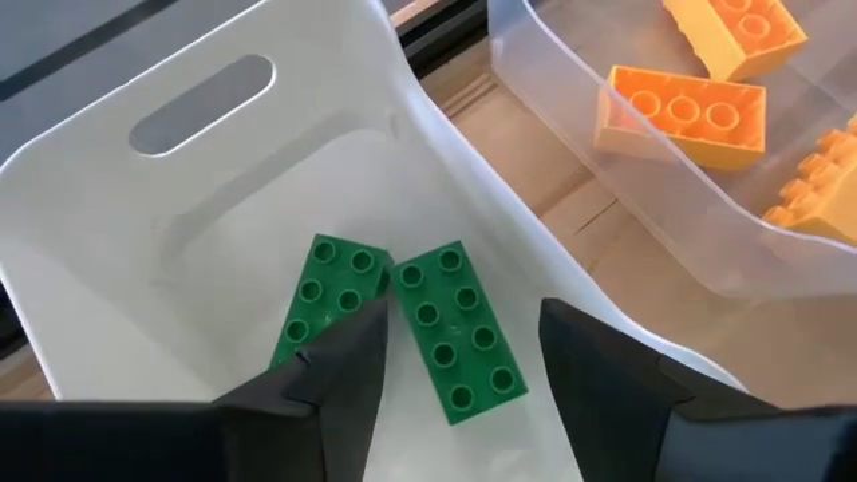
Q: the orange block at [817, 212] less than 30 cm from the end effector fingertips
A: Yes.
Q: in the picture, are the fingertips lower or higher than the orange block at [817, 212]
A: Lower.
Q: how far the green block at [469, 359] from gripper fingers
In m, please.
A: 0.059 m.
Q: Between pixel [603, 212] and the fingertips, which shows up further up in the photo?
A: Pixel [603, 212].
